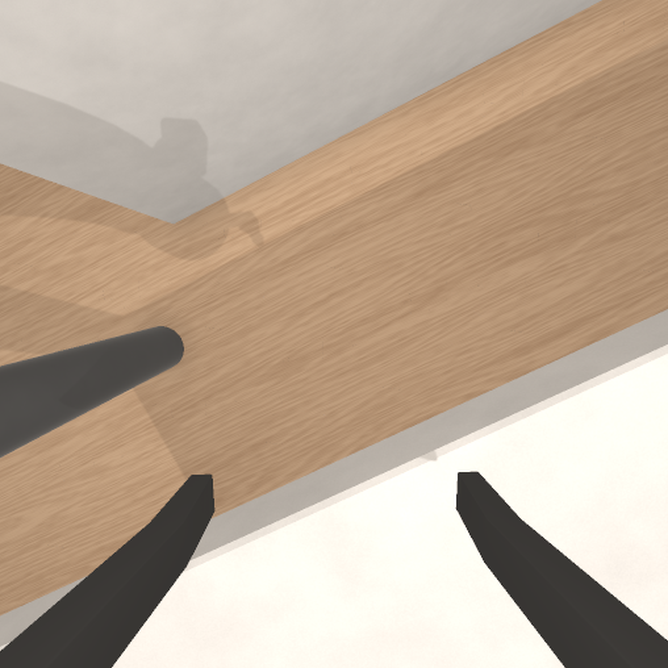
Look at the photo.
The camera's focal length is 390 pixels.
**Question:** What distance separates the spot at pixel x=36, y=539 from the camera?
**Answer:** roughly 86.2 cm

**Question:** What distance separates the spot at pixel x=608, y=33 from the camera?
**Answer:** roughly 71.8 cm

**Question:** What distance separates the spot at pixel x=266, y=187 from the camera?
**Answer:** roughly 75.8 cm

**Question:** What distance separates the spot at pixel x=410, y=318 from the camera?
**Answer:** roughly 79.1 cm

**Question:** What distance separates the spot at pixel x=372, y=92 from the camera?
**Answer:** roughly 62.2 cm

